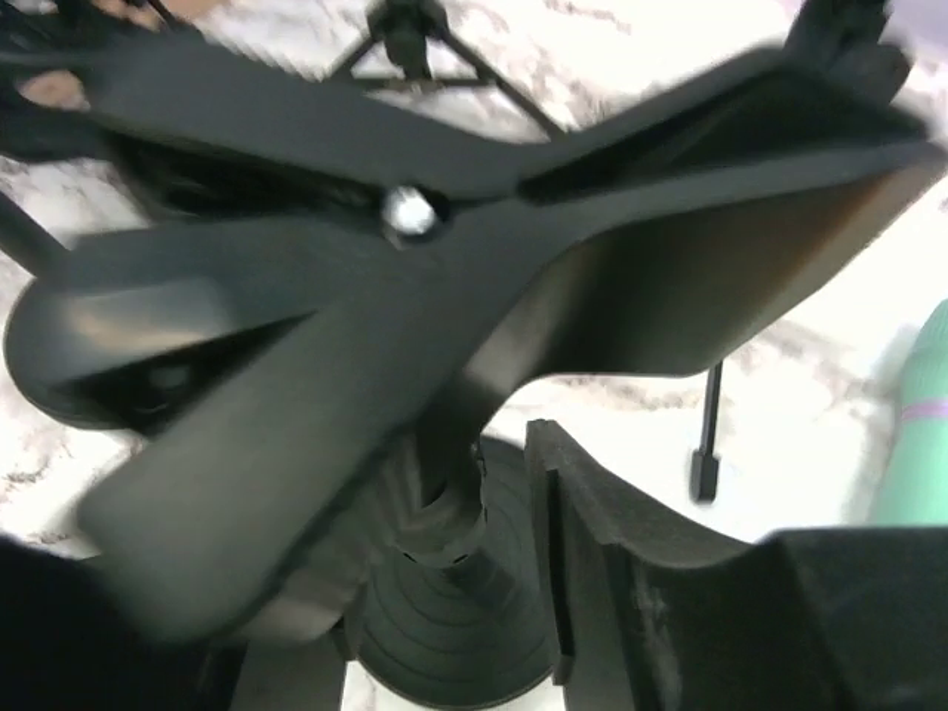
Input: How far would the fingers have to move in a straight line to touch the small tripod at pixel (403, 25)? Report lengths in cm. Number only.
Output: 25.3
